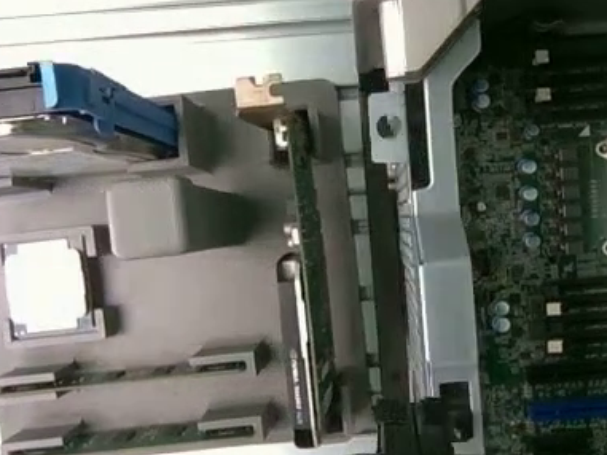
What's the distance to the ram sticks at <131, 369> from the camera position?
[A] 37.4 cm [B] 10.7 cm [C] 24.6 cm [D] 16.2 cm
[A]
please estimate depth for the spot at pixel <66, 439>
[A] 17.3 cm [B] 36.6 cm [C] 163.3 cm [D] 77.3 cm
[B]
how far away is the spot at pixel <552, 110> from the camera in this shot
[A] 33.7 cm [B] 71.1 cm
[A]
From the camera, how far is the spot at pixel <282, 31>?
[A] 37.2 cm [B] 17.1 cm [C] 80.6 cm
[A]
